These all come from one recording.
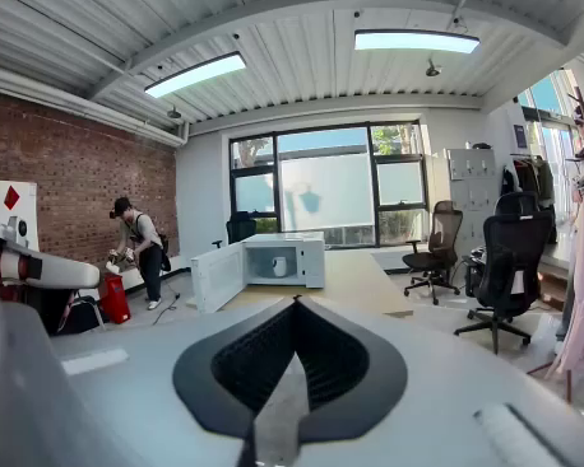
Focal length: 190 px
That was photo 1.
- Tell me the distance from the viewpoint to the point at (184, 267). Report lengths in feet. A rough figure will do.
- 12 feet
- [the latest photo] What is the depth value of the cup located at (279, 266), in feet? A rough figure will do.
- 3 feet
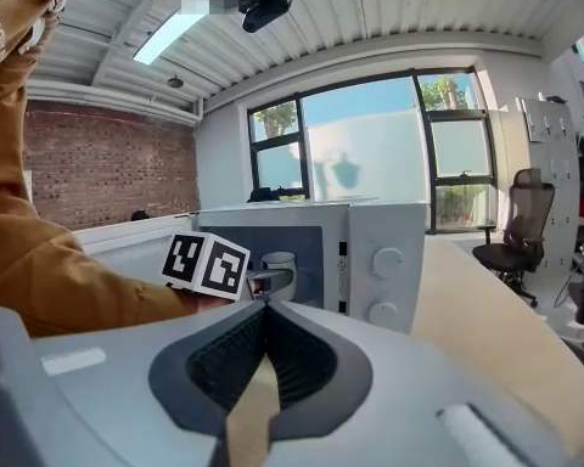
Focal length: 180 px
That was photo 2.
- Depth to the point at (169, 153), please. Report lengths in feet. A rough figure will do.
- 8 feet
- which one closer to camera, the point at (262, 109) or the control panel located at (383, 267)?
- the control panel located at (383, 267)
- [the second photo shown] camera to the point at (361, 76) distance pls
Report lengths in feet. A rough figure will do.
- 6 feet
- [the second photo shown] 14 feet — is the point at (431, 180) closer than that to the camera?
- yes
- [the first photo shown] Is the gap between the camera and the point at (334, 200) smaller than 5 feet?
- no
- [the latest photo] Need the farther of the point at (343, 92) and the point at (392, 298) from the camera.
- the point at (343, 92)
